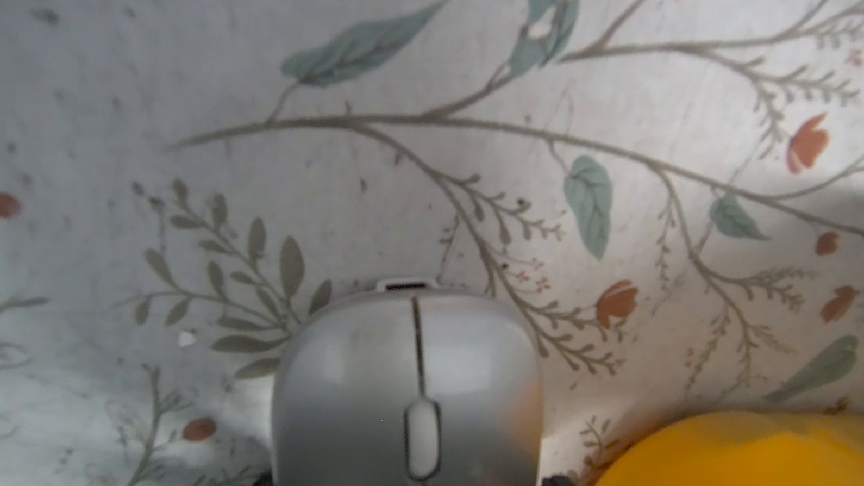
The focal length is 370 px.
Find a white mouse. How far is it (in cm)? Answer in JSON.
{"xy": [406, 416], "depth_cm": 7.5}
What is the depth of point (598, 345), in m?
0.10
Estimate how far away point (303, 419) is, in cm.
7.4
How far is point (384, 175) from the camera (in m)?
0.07
